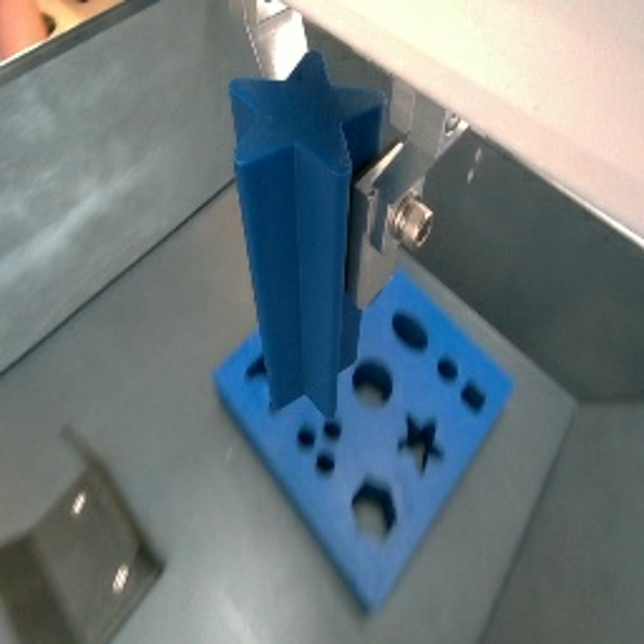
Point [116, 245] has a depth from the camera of 52 cm.
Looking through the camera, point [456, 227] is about 49 cm away.
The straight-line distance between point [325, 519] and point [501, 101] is 33 cm.
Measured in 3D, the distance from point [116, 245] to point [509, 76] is 54 cm.
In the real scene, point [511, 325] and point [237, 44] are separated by 50 cm, point to point.
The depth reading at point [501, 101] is 6 cm.
